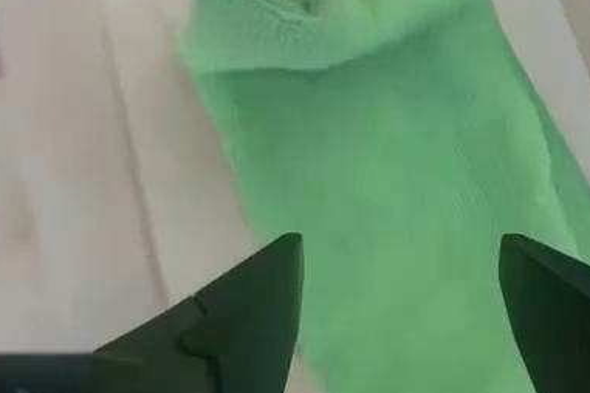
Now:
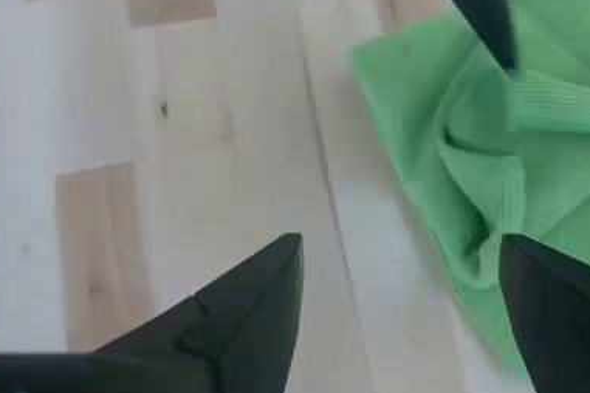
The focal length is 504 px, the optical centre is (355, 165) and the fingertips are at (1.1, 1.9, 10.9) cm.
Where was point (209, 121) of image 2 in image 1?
[3, 214]
